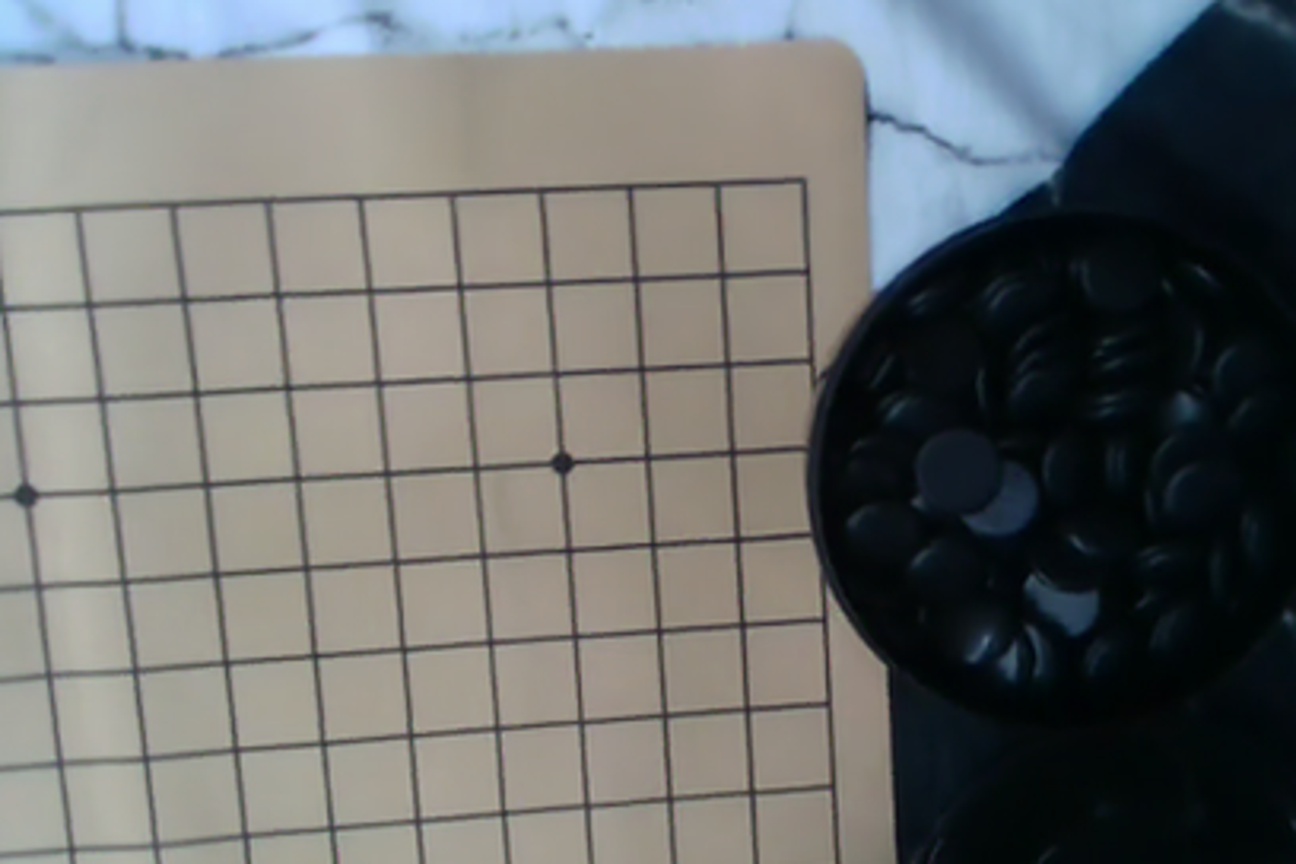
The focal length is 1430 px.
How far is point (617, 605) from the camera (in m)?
0.384
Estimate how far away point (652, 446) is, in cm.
37.9
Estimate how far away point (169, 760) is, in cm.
37.8
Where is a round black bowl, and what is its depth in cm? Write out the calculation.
Location: (1075, 433)
Opposite edges: (942, 695), (1192, 245)
Size in the image = √((1192 − 942)² + (695 − 245)²) = 515 px
Actual size ≈ 12.6 cm
Depth = focal length × actual size / size in the image = 1430 × 12.6 / 515 = 35.0 cm
